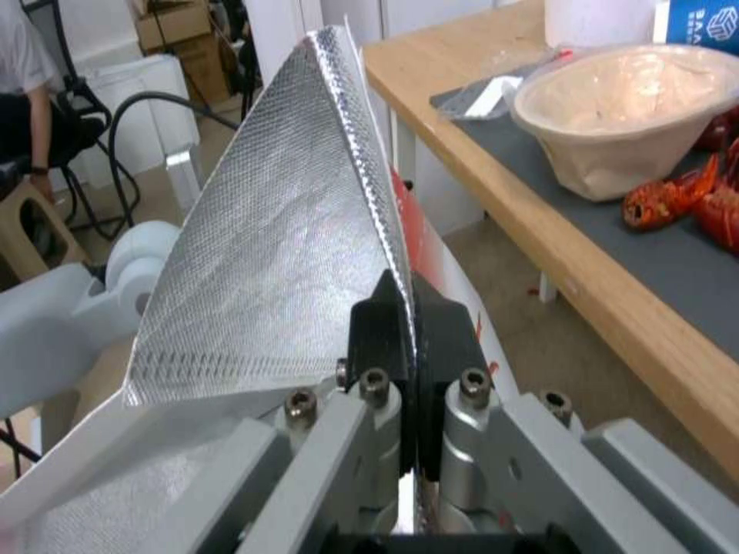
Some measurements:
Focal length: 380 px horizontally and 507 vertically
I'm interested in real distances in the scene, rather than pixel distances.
- est. distance the spot at (429, 193) to the spot at (582, 346): 27 inches.
- range to the spot at (582, 346): 45 inches.
- depth reading for the spot at (357, 384): 4 inches.
